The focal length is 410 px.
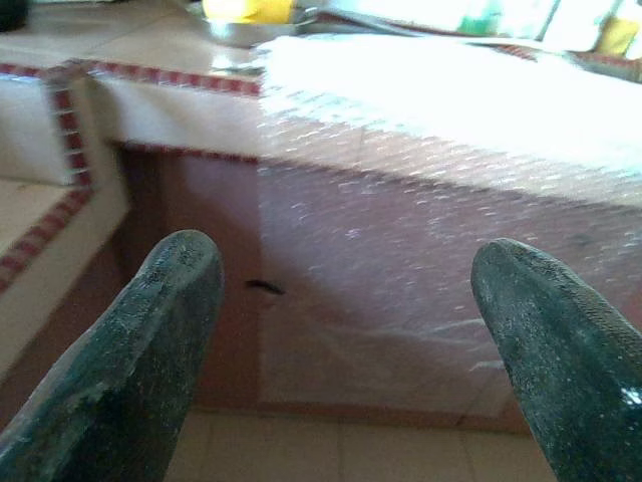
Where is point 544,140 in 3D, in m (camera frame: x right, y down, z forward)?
(0.220, -0.099, 0.399)

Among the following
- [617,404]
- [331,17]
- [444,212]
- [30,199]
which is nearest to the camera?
[617,404]

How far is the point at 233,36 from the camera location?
0.492 m

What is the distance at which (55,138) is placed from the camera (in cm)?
38.0

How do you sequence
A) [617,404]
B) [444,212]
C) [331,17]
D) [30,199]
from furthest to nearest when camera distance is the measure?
[331,17] > [444,212] > [30,199] > [617,404]

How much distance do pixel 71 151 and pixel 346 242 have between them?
31.7 cm

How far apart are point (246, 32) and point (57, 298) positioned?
0.360 meters

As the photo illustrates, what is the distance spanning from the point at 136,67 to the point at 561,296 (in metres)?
0.428

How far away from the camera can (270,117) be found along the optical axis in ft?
1.314

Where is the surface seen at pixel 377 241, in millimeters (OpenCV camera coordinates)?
(68, 3, 510)

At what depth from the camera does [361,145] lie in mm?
402

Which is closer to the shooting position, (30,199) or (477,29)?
(30,199)

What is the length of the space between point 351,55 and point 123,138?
26.3 cm

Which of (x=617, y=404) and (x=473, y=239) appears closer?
(x=617, y=404)

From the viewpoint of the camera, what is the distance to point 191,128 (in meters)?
0.418

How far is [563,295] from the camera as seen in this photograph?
0.072 metres

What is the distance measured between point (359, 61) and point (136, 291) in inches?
16.56

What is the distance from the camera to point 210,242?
94 millimetres

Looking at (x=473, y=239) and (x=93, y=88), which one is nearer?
(x=93, y=88)

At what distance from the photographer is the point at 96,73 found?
15.12 inches

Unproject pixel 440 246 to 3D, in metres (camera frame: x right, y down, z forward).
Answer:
(0.148, 0.009, 0.508)

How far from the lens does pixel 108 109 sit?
406 mm

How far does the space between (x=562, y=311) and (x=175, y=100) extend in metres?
0.412
